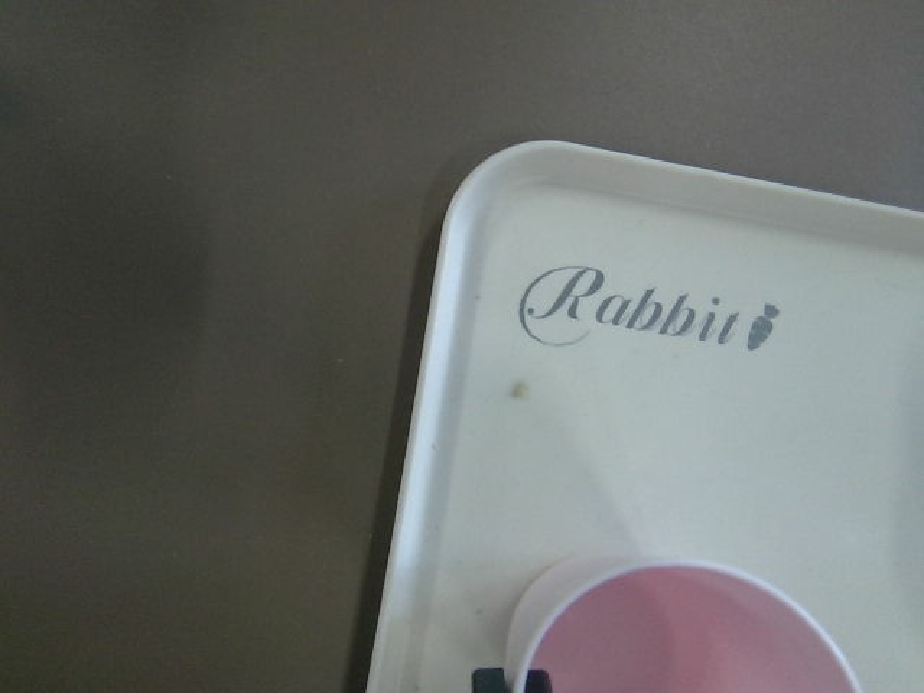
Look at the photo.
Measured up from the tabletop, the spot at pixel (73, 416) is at 0.0 centimeters.
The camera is 21.6 centimeters above the tabletop.
